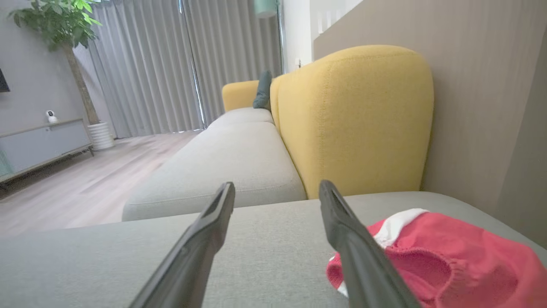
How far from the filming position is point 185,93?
350.5 cm

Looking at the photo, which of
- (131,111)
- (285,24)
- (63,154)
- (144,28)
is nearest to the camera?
(63,154)

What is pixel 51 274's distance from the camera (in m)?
0.303

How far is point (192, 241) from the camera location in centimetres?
7.2

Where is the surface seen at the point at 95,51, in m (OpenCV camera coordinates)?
(-2.799, -1.865, 3.165)

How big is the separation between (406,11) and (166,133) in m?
3.871

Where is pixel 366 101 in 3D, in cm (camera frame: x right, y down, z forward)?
(20.9, -15.9, 47.5)

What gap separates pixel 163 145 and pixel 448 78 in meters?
3.044

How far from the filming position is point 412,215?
0.245m

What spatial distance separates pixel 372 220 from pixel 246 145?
0.673m

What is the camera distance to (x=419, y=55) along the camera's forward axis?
474 millimetres

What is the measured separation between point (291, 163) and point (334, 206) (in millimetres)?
699

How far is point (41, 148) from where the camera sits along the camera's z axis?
6.549ft

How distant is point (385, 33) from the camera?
2.266 ft

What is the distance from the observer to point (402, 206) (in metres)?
0.407

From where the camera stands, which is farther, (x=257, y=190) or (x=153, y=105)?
(x=153, y=105)

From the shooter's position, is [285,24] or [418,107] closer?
[418,107]
